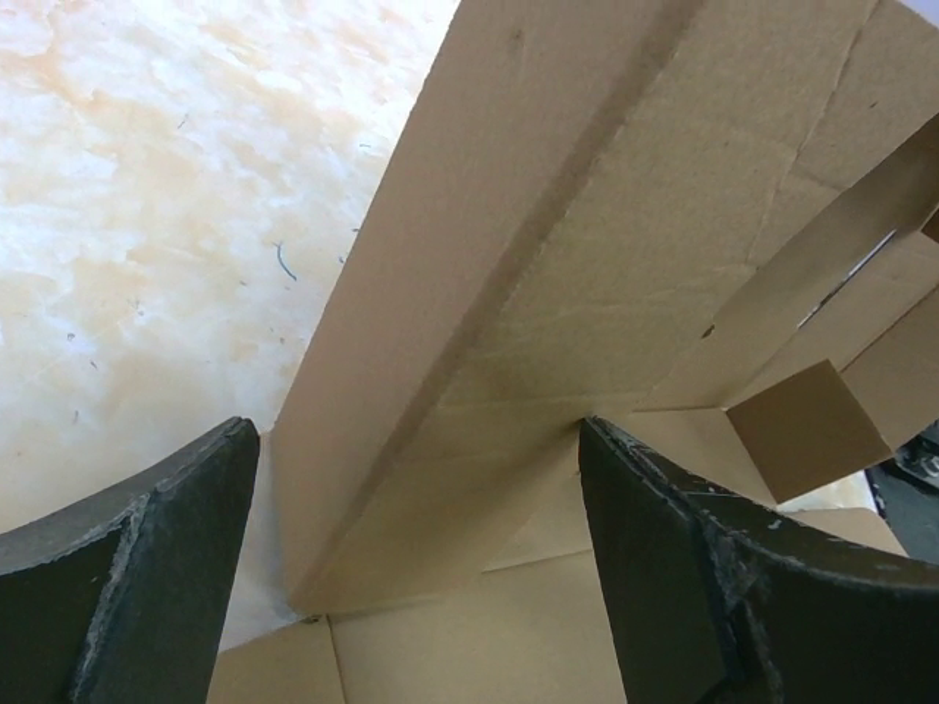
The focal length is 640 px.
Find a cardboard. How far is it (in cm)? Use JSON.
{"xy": [640, 132], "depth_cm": 8.9}
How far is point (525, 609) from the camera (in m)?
0.22
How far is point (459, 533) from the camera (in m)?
0.17
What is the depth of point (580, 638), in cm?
22.4
